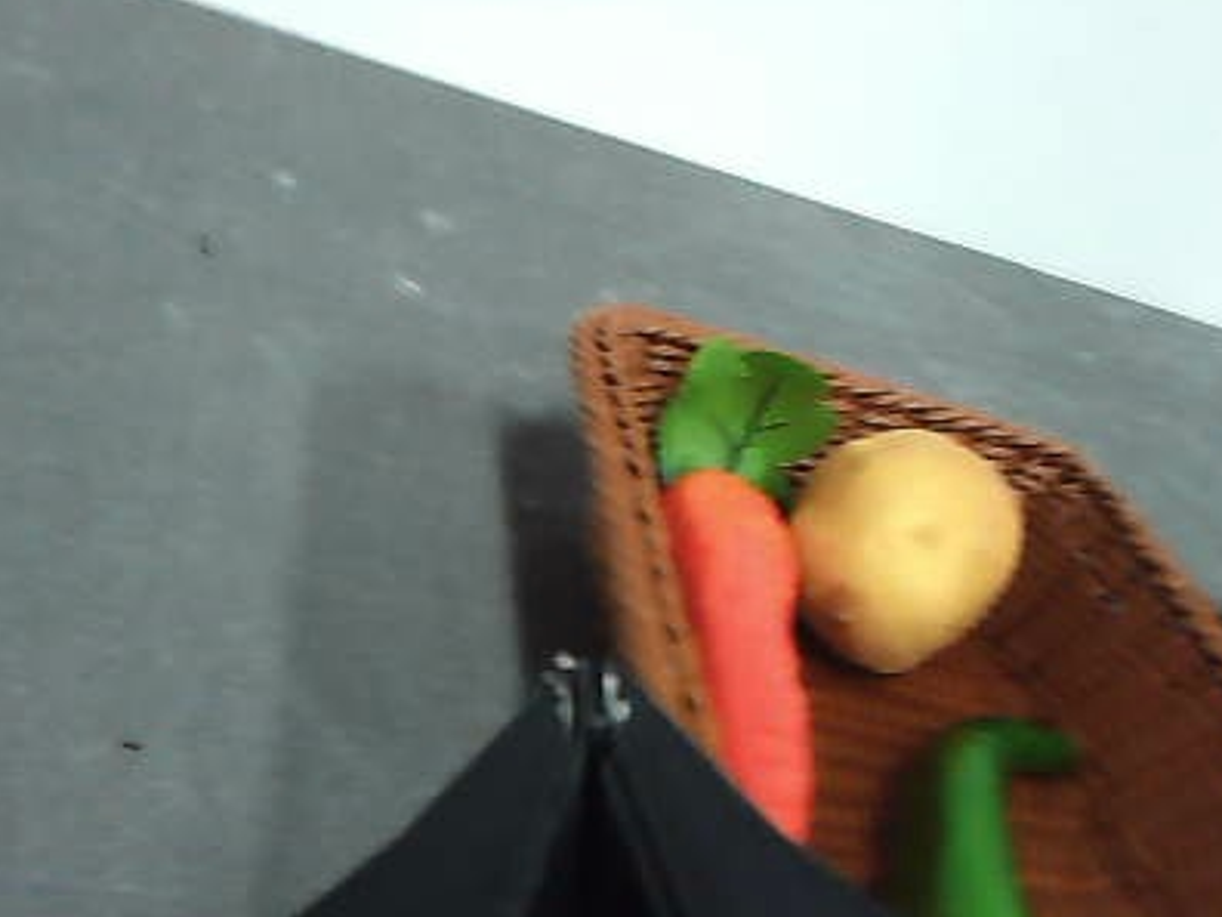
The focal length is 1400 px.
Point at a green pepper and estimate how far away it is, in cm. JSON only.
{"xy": [970, 847], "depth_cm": 30.9}
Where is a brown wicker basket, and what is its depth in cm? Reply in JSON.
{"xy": [1186, 733], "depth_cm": 38.2}
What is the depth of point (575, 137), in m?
0.773
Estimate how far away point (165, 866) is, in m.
0.274
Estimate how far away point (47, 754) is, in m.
0.285
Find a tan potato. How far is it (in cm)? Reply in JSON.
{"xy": [905, 548], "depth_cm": 37.3}
